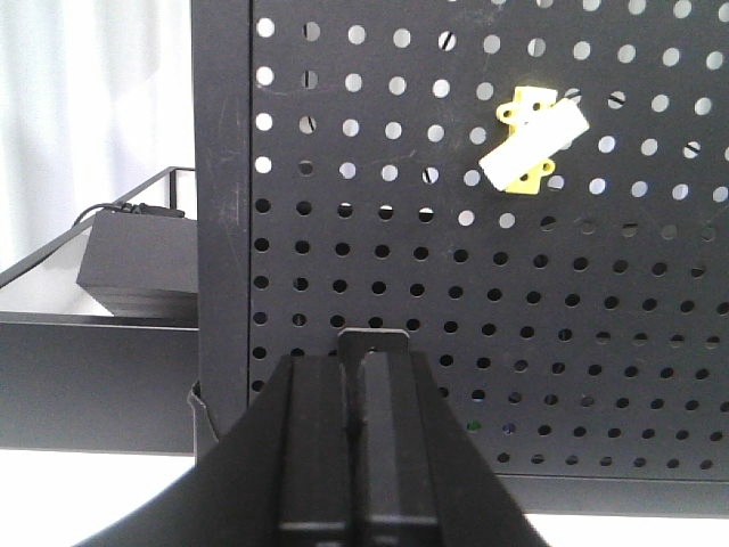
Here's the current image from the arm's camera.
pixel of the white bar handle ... (532, 144)
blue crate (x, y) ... Blue crate not found.
